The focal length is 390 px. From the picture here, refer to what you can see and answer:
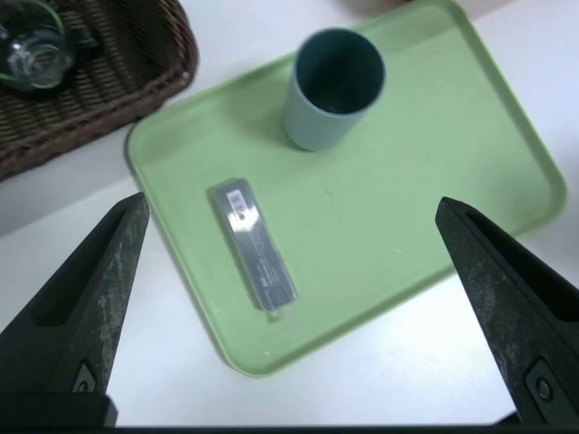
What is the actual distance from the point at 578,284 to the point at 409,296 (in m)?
0.178

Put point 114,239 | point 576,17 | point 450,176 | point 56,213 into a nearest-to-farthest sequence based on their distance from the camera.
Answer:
point 114,239 < point 56,213 < point 450,176 < point 576,17

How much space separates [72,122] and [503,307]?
285mm

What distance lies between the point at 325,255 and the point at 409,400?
0.157m

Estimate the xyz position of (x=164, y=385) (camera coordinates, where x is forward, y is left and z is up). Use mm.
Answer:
(344, 114, -153)

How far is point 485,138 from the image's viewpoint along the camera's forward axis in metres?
0.420

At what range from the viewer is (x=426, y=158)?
1.338 feet

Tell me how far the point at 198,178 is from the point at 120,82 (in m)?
0.122

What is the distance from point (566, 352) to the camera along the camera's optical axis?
74mm

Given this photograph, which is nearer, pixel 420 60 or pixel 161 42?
pixel 161 42

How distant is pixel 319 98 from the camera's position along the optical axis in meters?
0.397

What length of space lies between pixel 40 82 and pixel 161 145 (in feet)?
0.382

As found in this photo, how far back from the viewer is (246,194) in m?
0.363

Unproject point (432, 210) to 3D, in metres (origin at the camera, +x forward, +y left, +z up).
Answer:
(0.400, -0.142, 0.006)

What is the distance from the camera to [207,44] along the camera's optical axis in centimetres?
39.8

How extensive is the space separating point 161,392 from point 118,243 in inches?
11.79

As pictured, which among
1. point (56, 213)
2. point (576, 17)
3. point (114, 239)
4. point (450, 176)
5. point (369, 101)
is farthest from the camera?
point (576, 17)

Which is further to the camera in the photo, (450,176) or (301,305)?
(450,176)

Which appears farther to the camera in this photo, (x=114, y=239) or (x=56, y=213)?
(x=56, y=213)

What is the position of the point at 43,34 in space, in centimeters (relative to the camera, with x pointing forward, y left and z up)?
(33.8, 22.5, 16.8)

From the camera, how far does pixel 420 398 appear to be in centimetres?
37.3

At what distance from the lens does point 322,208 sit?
38.6 cm

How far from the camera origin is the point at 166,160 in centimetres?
37.2
